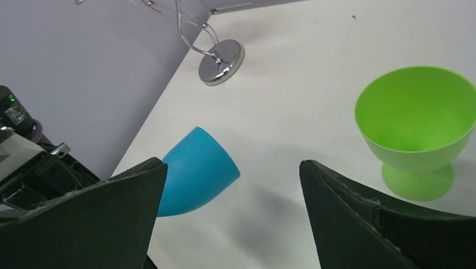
Swiping on a touchscreen showing this image from the green cup at x=415, y=106 straight over to the blue cup at x=202, y=171, would the swipe go left or right? Left.
Trimming the picture strip by strip from its bottom, does the green cup at x=415, y=106 survive longer than the blue cup at x=202, y=171? Yes.
Suppose you tipped the photo onto its side so its top edge faced right. Which of the blue cup at x=202, y=171 or the green cup at x=415, y=106 would sit nearer the right edge? The green cup.
Which one, the blue cup at x=202, y=171 or the green cup at x=415, y=106, is not the leftmost of the two? The green cup.
